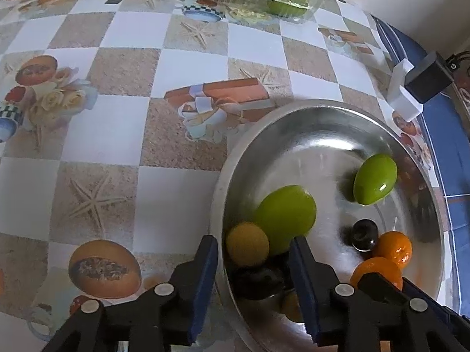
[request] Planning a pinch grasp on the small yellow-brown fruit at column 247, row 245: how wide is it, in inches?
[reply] 1.0 in
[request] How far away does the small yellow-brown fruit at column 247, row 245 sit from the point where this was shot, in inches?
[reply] 5.5 in
